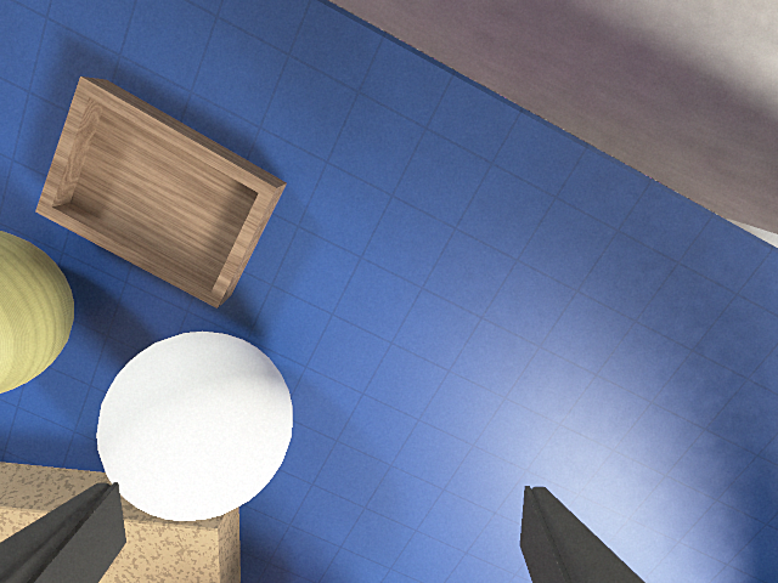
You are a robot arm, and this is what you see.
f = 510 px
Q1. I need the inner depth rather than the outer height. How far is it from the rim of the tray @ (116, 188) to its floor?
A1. About 11 mm

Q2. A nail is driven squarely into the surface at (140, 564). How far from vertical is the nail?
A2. About 0°

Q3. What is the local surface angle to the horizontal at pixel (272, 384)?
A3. About 90°

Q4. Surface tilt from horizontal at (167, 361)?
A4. About 69°

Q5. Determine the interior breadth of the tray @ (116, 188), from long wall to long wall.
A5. About 47 mm

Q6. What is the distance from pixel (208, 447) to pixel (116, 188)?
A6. About 114 mm

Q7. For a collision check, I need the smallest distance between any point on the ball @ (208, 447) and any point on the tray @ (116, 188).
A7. About 10 mm

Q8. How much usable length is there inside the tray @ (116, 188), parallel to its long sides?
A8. About 69 mm

